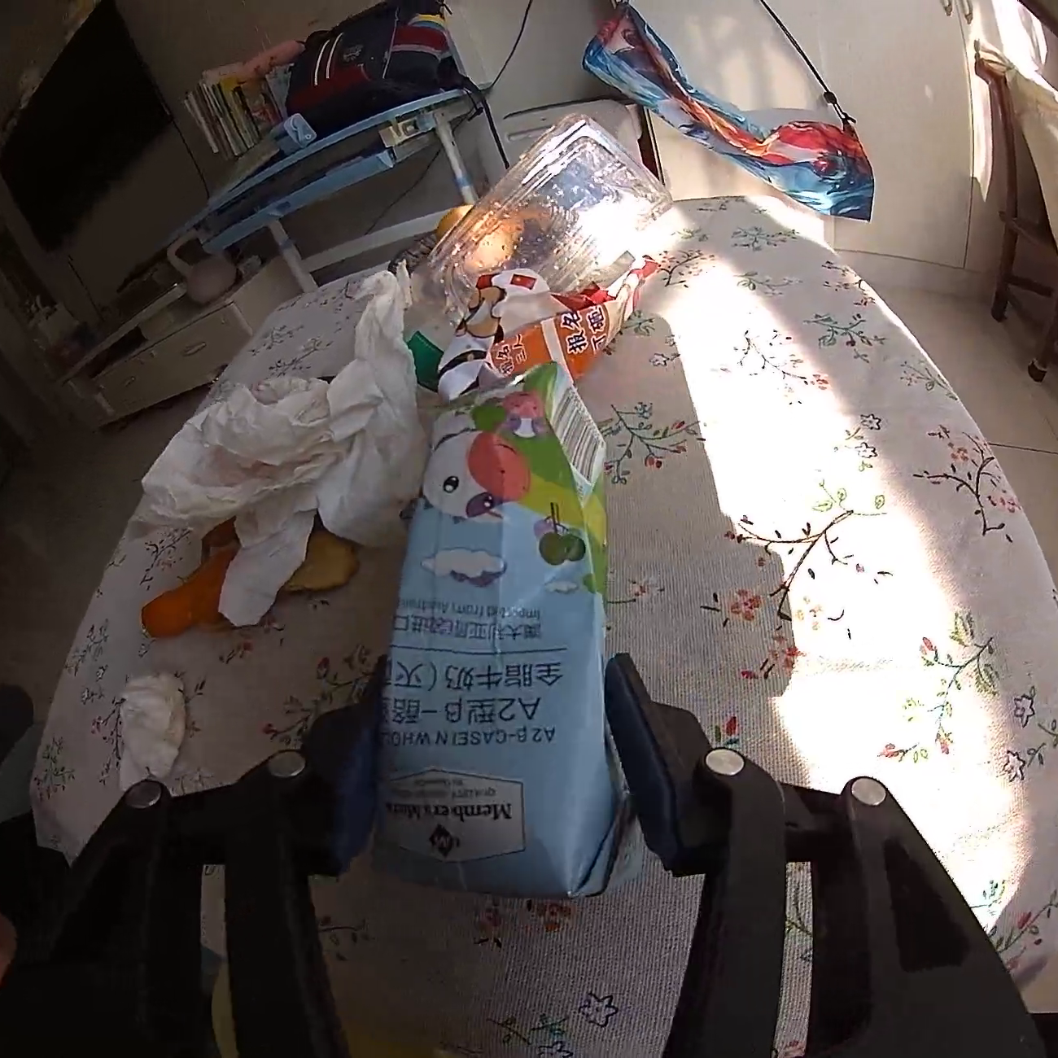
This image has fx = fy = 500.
The trash at (x=498, y=776): how wide, in cm? Answer in a sentence. -> A grasp on the trash at (x=498, y=776) requires a jaw opening of about 4.3 cm.
What's the spatial distance between the trash at (x=498, y=776) and the white tissue at (x=150, y=699), in cm? Answer in a sentence. -> The segment joining the trash at (x=498, y=776) and the white tissue at (x=150, y=699) has a length of 16.8 cm.
What's the depth of the white tissue at (x=150, y=699) in this frame, in cm? Answer in a sentence. -> The white tissue at (x=150, y=699) lies at roughly 16.3 cm from the camera.
What's the camera's distance to the trash at (x=498, y=776), in cm? Answer in a sentence. -> The trash at (x=498, y=776) appears at a camera distance of 8.4 cm.
